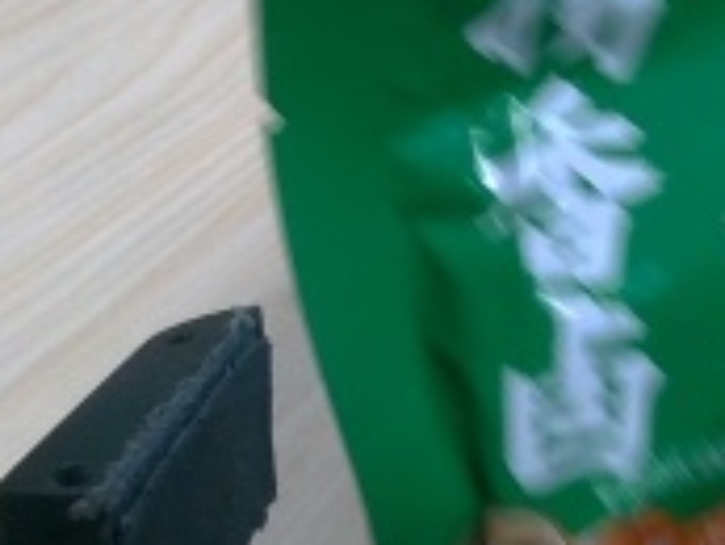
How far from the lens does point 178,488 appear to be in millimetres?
77

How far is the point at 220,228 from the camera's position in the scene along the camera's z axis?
28.0cm

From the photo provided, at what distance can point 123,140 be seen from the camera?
0.30m

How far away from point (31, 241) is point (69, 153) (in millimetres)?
37

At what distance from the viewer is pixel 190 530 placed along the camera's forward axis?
0.261ft

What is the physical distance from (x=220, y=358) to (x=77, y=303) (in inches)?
7.15

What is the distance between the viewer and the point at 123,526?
0.07 metres

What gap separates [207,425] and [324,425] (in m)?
0.15

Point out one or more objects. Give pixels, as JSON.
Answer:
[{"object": "packet", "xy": [634, 224]}]

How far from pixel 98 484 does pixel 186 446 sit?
0.01m

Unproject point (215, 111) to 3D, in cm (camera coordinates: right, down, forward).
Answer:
(-4.7, -5.3, 31.5)

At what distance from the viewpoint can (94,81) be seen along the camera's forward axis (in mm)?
322

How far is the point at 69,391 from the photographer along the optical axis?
24.1 centimetres

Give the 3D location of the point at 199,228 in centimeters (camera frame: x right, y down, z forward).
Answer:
(-4.6, -1.3, 27.9)

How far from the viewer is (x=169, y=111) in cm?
31.4
